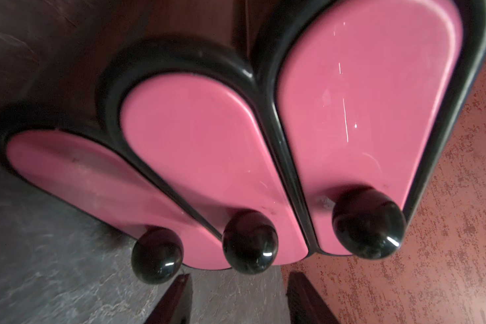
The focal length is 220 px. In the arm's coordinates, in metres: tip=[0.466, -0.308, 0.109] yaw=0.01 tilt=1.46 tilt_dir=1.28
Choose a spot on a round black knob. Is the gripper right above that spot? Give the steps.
Round black knob: at (369, 219)
Going straight down, the gripper lands at: (77, 305)
Error right in the image ≈ 0.006 m
Error up in the image ≈ 0.019 m
Image right, in the arm's axes = (cos(yaw), sin(yaw)) = (cos(0.01), sin(0.01)) = (1.000, 0.010)
Image up, in the arm's axes = (-sin(yaw), cos(yaw)) = (-0.010, 1.000)
Move = error right * image right + error up * image up = 0.006 * (1.000, 0.010) + 0.019 * (-0.010, 1.000) = (0.006, 0.019) m
Target = tip + move = (0.466, -0.308) + (0.006, 0.019) = (0.472, -0.289) m
Distance to move = sqrt(0.006^2 + 0.019^2) = 0.01992 m
Lined up (within 0.02 m)? 0.01992 < 0.02, so yes
